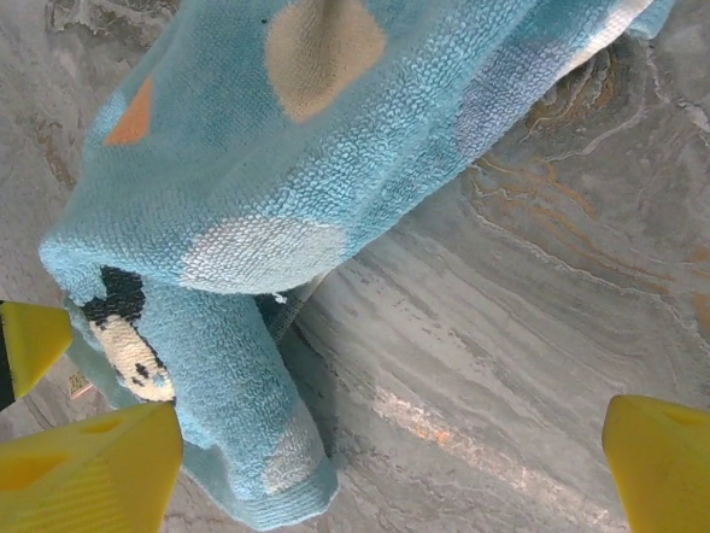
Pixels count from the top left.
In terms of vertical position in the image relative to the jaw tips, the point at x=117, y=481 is further down.
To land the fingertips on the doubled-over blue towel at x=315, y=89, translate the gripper 0.021 m left, 0.055 m up and 0.069 m forward.
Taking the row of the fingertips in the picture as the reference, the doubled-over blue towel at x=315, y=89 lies above it.
